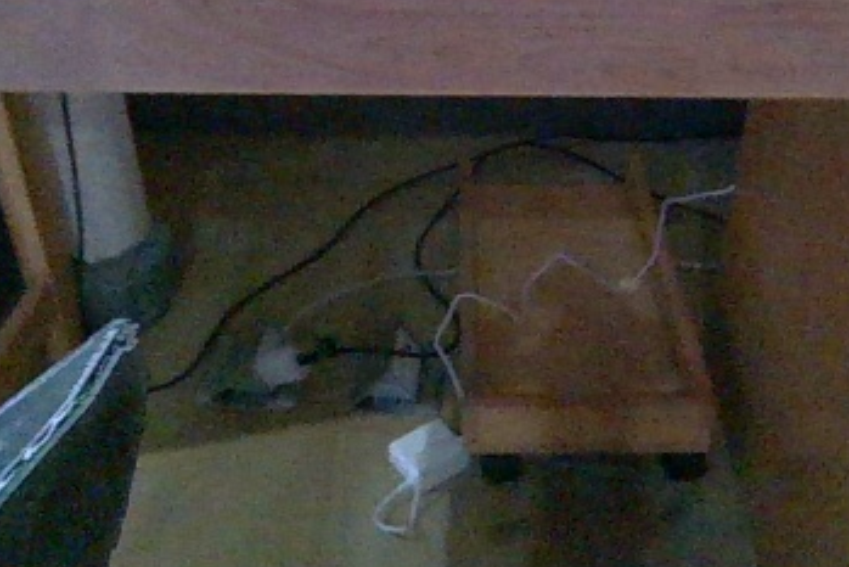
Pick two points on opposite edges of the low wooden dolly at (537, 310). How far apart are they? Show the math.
Physical size ≈ 25.2 cm
Endpoints: (451, 309), (694, 312)
Size in the image = √((694 − 451)² + (312 − 309)²) = 243 px
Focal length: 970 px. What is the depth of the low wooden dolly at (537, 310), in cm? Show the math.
Depth = focal length × physical size / size in the image = 970 × 25.2 / 243 = 100.6 cm
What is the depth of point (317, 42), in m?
0.349
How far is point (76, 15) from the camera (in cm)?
34.8
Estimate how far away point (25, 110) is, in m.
0.958
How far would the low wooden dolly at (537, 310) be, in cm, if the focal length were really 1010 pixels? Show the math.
Depth = focal length × physical size / size in the image = 1010 × 25.2 / 243 = 104.7 cm
